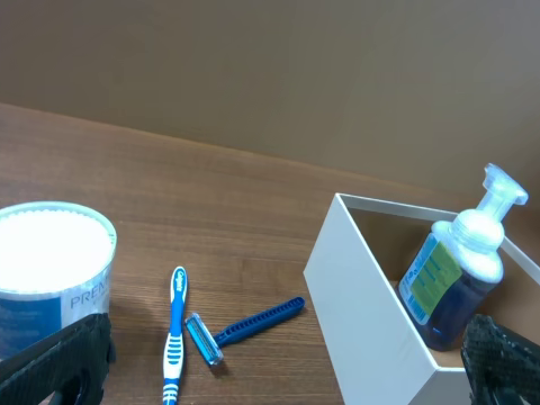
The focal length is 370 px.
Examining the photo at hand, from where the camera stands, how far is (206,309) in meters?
0.32

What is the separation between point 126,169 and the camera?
47.7cm

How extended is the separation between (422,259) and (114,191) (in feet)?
1.12

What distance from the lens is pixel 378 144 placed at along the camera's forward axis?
0.65m

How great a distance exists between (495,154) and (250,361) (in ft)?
2.12

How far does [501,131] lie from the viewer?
657 millimetres

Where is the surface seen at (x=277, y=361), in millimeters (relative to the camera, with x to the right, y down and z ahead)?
(6, 126, 289)

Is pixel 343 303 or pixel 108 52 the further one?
pixel 108 52

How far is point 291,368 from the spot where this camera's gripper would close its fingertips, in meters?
0.21

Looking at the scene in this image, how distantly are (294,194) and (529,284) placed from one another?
12.20 inches

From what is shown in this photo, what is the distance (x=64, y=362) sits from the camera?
0.258 feet

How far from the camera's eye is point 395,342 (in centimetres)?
22.3

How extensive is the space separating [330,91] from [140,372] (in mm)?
481

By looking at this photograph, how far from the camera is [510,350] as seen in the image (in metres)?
0.07

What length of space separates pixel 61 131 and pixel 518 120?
762 millimetres

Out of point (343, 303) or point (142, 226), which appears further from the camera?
point (142, 226)

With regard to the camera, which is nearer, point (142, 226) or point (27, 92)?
point (142, 226)

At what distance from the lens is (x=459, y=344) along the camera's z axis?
0.35m

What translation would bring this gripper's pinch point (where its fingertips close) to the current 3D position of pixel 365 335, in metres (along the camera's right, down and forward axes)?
(0.064, 0.062, 0.163)

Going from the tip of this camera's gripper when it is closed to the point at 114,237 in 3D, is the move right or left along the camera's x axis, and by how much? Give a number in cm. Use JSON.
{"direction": "left", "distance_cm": 10.7}

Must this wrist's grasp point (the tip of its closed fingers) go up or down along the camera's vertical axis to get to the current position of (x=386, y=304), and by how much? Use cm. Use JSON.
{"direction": "down", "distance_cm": 3.4}

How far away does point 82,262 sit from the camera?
8.78 inches

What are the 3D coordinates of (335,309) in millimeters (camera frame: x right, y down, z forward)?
(56, 91, 306)

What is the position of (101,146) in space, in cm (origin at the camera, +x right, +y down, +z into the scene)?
(-22.7, -7.5, 50.8)

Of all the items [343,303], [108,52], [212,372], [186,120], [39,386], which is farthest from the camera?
[186,120]

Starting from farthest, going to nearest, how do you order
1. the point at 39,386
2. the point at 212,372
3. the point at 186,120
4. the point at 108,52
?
the point at 186,120
the point at 108,52
the point at 212,372
the point at 39,386

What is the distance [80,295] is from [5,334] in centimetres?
4.6
